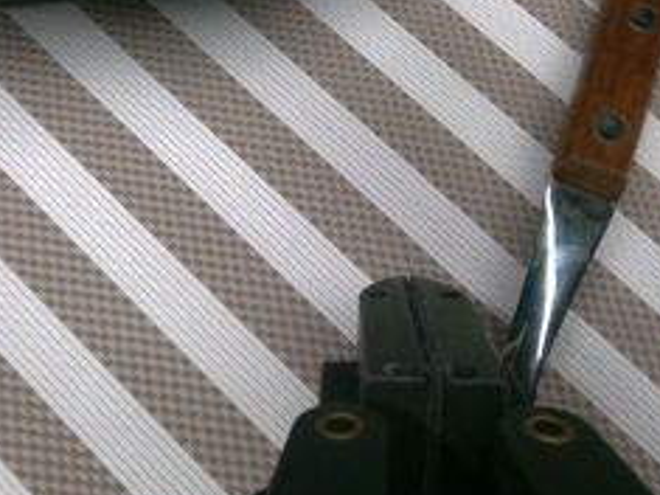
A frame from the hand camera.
6.3 cm — is the brown wooden handle near (616, 71) closer than that to the camera?
a: No b: Yes
a
Any idea how far the brown wooden handle near (616, 71) is from pixel (619, 209)?
a: 9.1 cm b: 1.6 cm c: 2.9 cm d: 5.1 cm
c
how about pixel (498, 102), is it farther than 29 cm from the camera
a: Yes b: No
b
Depth estimate for pixel (231, 130), please.
a: 12.7 cm b: 23.2 cm
a
Measure the straight-line distance from pixel (231, 130) to pixel (498, 102).
a: 1.2 cm b: 5.6 cm c: 0.6 cm d: 2.6 cm
b
Depth to pixel (341, 279), please.
a: 22.0 cm b: 11.8 cm
b
What's the distance to pixel (15, 80) from the camera position?
a: 12.8 cm b: 6.2 cm
a
Has pixel (619, 209) got more than 20 cm of space between it and the camera?
a: Yes b: No
b
